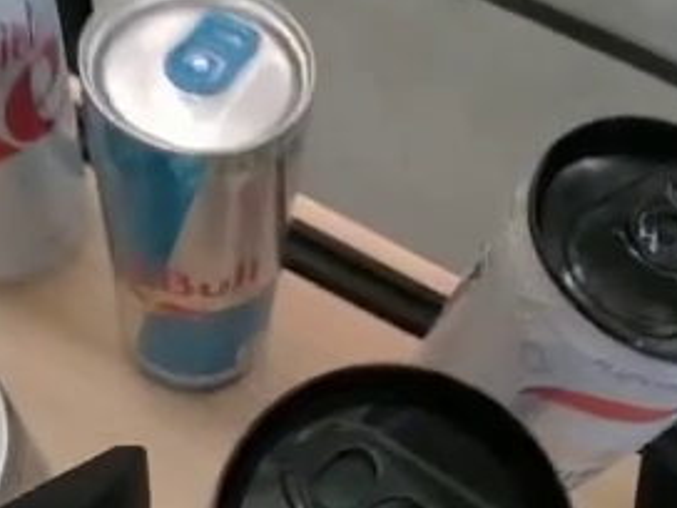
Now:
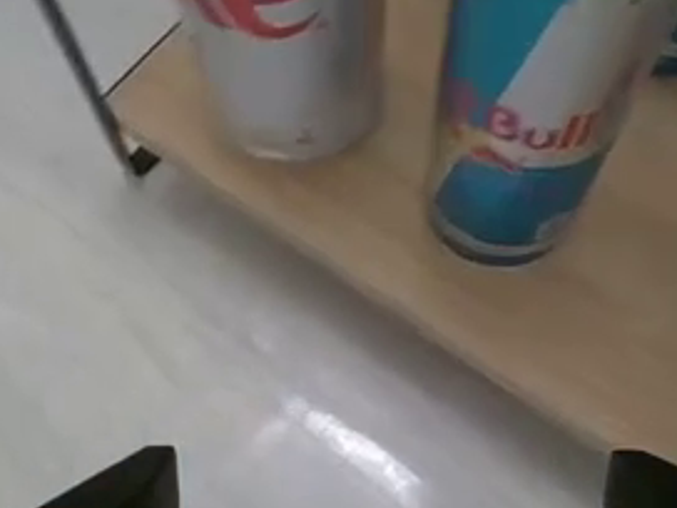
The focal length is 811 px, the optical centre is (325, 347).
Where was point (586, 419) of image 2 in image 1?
out of view
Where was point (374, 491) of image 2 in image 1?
out of view
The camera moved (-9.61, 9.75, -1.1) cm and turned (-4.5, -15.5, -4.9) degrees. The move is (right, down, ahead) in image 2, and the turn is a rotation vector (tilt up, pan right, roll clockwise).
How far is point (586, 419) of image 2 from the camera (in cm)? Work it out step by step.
In image 1: out of view, so can't triangulate
Estimated depth ≈ 26.1 cm
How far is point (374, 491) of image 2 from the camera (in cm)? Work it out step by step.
In image 1: out of view, so can't triangulate
Estimated depth ≈ 29.1 cm
